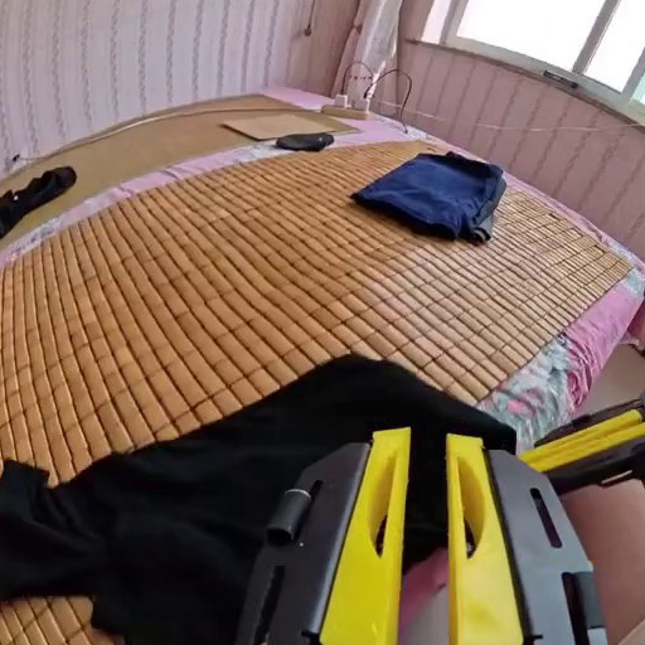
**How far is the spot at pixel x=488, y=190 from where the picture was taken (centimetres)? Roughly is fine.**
91 centimeters, roughly.

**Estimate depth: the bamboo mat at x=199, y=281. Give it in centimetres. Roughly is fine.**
I'd say 67 centimeters.

